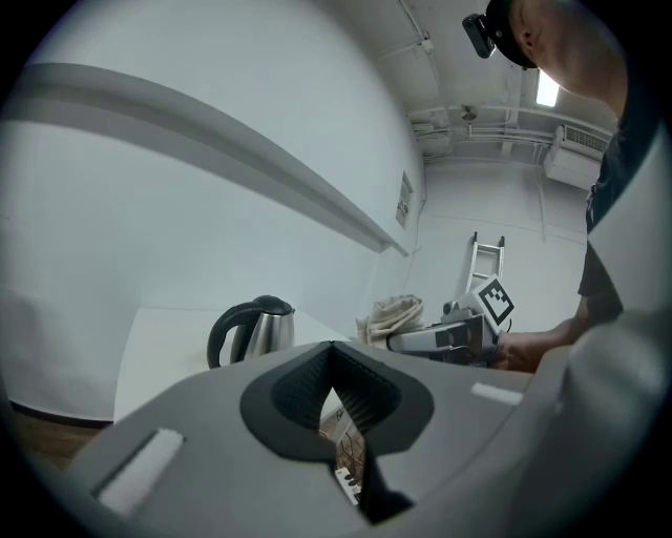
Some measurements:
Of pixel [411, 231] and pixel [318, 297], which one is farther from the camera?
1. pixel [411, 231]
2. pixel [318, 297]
1
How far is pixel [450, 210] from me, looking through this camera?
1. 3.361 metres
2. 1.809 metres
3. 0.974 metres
2
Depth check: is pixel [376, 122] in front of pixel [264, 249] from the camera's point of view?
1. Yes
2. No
2
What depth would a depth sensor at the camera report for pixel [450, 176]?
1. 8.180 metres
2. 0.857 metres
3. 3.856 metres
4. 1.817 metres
4
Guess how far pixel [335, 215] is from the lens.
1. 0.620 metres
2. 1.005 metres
2
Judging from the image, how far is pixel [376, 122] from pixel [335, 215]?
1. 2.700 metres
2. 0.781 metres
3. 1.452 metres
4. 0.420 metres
2
